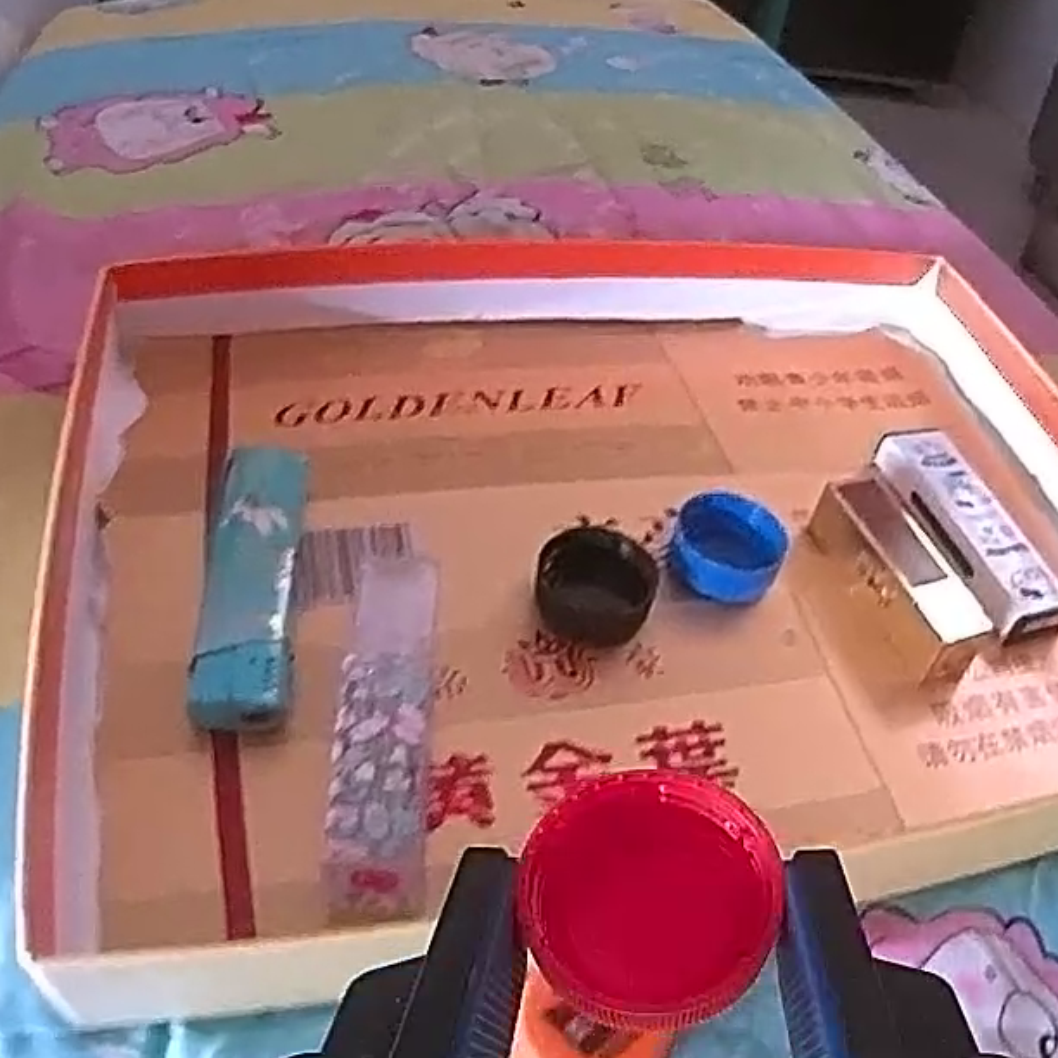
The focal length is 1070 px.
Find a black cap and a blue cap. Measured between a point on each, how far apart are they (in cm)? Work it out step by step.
Black cap: pixel (597, 579), depth ≈ 27.1 cm
Blue cap: pixel (726, 548), depth ≈ 28.9 cm
Offset in the image plane ≈ 3.5 cm
Depth offset = 28.9 − 27.1 = 1.8 cm
Straight-line distance = √(offset in the image plane² + depth offset²) = √(3.5² + 1.8²) = 3.9 cm
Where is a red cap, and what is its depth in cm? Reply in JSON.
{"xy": [649, 899], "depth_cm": 12.1}
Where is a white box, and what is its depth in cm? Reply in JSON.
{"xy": [974, 536], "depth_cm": 30.3}
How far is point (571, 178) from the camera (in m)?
0.450
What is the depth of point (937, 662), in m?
0.270
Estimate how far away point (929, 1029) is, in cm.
9.0
